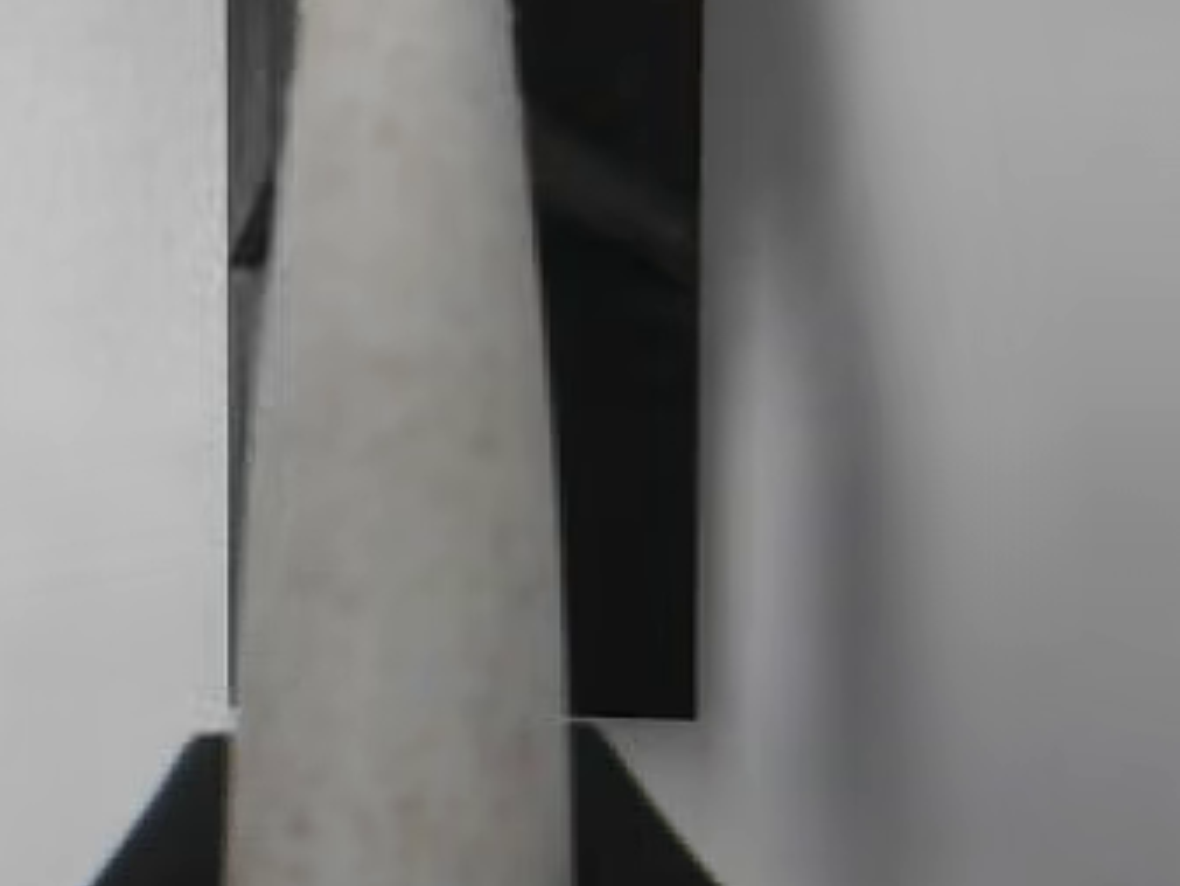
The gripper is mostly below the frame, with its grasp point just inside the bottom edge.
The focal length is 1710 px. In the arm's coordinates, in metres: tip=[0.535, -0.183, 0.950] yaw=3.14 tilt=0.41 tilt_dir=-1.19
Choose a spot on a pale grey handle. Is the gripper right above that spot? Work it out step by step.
Pale grey handle: at (383, 488)
Spot straight below the gripper: (400, 870)
Offset right in the image ~ 0.004 m
Offset up in the image ~ 0.028 m
Image right, in the arm's axes = (cos(yaw), sin(yaw)) = (cos(3.14), sin(3.14)) = (-1.000, 0.002)
Image up, in the arm's axes = (-sin(yaw), cos(yaw)) = (-0.002, -1.000)
Move = offset right * image right + offset up * image up = 0.004 * (-1.000, 0.002) + 0.028 * (-0.002, -1.000) = (-0.004, -0.028) m
New position = tip + move = (0.535, -0.183) + (-0.004, -0.028) = (0.531, -0.211) m
Length of the move = sqrt((-0.004)**2 + (-0.028)**2) = 0.028 m
Lined up (within 0.02 m)? 0.028 >= 0.02, so no
